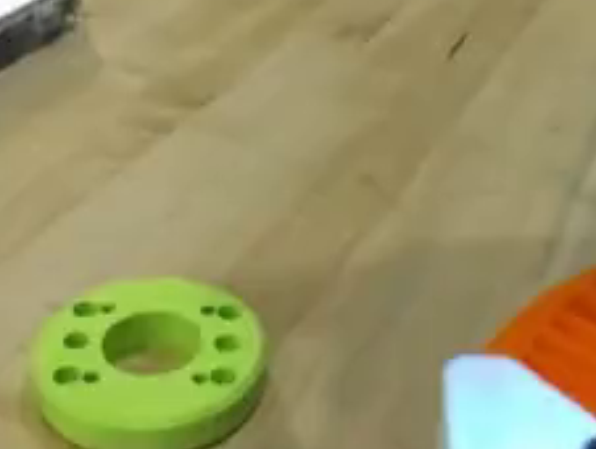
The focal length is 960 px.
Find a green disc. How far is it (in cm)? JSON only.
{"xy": [151, 349], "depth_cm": 39.5}
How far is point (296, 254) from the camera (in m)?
0.467
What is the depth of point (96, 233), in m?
0.466
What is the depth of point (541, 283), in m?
0.467
